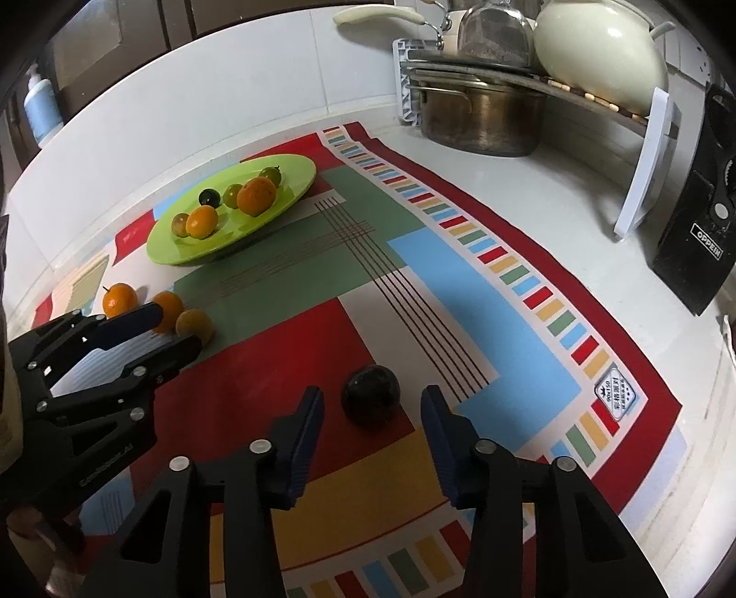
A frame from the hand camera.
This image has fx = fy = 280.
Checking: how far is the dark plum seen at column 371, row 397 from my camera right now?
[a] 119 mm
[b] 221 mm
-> a
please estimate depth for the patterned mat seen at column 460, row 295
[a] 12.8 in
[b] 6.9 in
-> b
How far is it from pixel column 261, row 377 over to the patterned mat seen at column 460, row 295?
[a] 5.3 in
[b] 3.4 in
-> a
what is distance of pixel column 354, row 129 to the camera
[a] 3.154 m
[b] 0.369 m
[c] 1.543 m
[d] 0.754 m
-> b
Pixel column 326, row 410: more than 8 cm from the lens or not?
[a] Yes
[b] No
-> a
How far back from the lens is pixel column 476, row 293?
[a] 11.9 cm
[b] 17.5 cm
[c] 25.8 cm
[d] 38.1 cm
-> b
